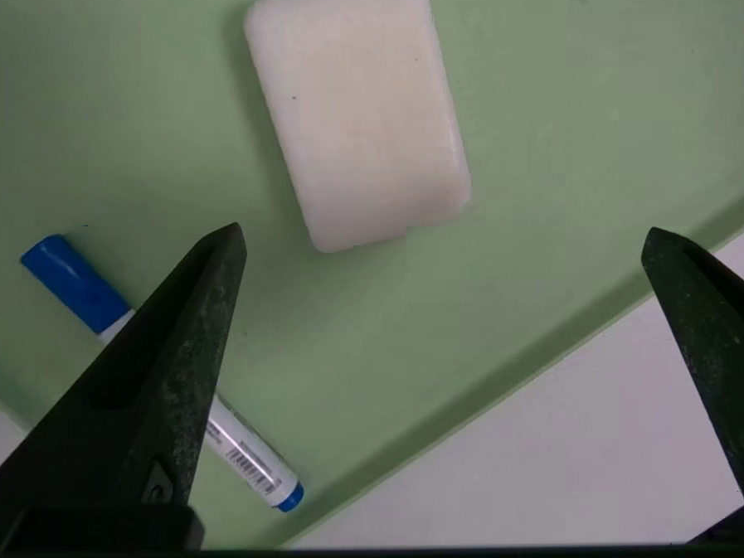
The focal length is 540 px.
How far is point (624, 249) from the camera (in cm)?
22.7
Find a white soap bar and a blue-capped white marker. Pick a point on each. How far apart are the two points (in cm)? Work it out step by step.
White soap bar: pixel (357, 106), depth ≈ 17.7 cm
Blue-capped white marker: pixel (75, 285), depth ≈ 19.5 cm
Gap across the image ≈ 12.1 cm
Depth gap = 19.5 - 17.7 = 1.8 cm
Straight-line distance = sqrt(gap across the image^2 + depth gap^2) = sqrt(12.1^2 + 1.8^2) = 12.2 cm
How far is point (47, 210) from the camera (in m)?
0.202
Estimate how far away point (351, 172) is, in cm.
18.2
